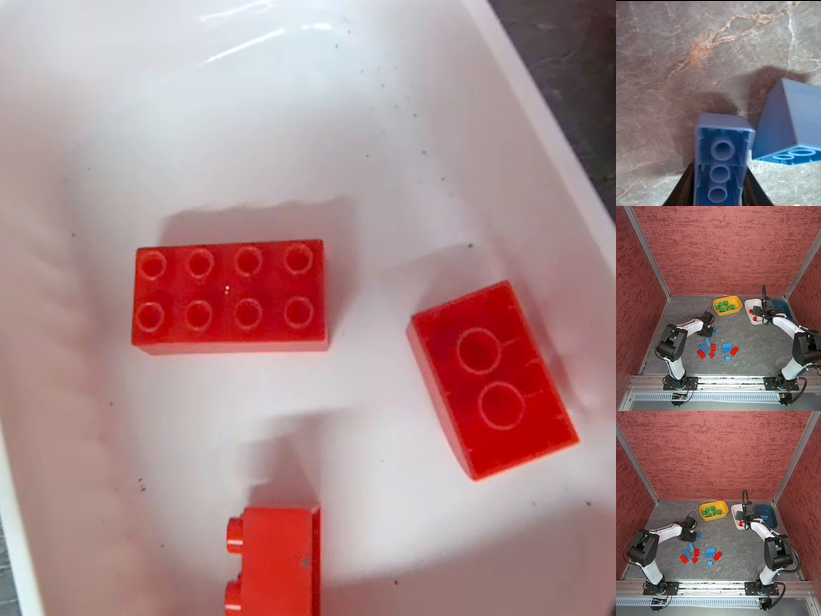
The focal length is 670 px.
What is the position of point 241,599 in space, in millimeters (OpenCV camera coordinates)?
(-19, 75, 189)

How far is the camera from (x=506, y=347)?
204mm

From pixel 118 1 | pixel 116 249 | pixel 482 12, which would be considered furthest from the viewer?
pixel 116 249

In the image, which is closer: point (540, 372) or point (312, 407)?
point (540, 372)

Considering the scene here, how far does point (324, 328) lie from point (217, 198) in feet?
0.220

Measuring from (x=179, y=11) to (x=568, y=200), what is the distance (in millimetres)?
143

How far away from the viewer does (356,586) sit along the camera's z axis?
0.702ft

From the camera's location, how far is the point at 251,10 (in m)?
0.239

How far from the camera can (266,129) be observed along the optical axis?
0.249m

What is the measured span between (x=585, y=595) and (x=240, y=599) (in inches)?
3.91

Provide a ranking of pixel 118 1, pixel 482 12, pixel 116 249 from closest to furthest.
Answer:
pixel 482 12, pixel 118 1, pixel 116 249

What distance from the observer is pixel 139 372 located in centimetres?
23.2

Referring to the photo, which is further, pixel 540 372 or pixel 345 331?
pixel 345 331

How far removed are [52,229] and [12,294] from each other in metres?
0.042

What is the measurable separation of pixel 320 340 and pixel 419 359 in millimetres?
31

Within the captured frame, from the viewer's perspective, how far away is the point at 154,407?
0.229 meters

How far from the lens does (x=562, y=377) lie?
210 mm

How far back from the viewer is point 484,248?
23.1cm

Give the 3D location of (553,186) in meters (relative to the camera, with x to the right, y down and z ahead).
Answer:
(0.062, -0.029, 0.175)

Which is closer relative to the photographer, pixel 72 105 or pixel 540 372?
pixel 540 372

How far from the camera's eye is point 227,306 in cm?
21.5

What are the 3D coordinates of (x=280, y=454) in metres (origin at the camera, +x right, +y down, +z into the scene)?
(-0.010, 0.044, 0.224)

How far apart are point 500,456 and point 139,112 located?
169 mm
